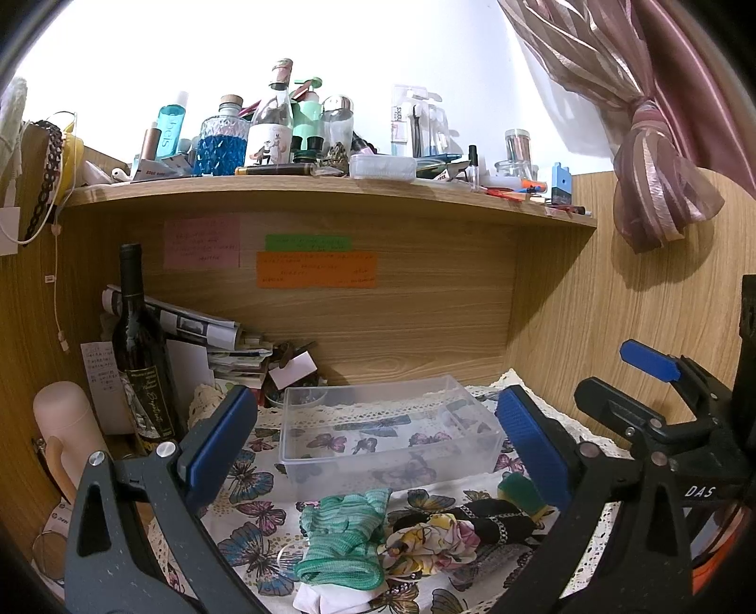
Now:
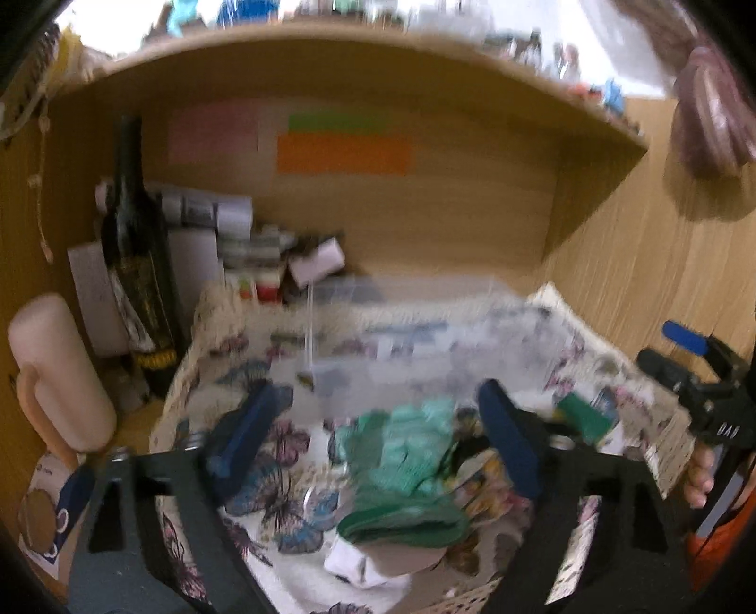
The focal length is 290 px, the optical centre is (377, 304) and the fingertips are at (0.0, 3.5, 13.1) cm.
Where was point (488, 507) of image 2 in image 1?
[421, 568]
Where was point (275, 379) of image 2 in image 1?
[258, 466]
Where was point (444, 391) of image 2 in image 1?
[401, 478]
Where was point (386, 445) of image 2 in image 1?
[334, 520]
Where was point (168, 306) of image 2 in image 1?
[168, 401]
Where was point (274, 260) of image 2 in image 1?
[256, 368]
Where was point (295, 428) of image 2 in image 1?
[274, 507]
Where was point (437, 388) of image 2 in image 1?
[395, 475]
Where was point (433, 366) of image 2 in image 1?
[392, 457]
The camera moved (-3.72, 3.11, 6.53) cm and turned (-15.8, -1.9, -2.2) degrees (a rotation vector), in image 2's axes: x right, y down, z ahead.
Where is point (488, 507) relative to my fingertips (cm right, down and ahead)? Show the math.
In image 1: (421, 568)
Lens distortion: too large to triangulate
Depth ~ 14.4 cm
Right of the camera ~ 7.3 cm
Down from the camera ~ 13.2 cm
Offset = (right, down, depth) - fingertips = (7.3, 13.2, 14.4) - (0.0, 3.5, 13.1) = (7.3, 9.7, 1.3) cm
Between the fingers? no
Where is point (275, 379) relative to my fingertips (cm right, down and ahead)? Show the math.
In image 1: (258, 466)
Lens distortion: too large to triangulate
Depth ~ 28.7 cm
Right of the camera ~ -10.7 cm
Down from the camera ~ 7.9 cm
Offset = (right, down, depth) - fingertips = (-10.7, 7.9, 28.7) - (0.0, 3.5, 13.1) = (-10.7, 4.4, 15.6) cm
Between the fingers? no
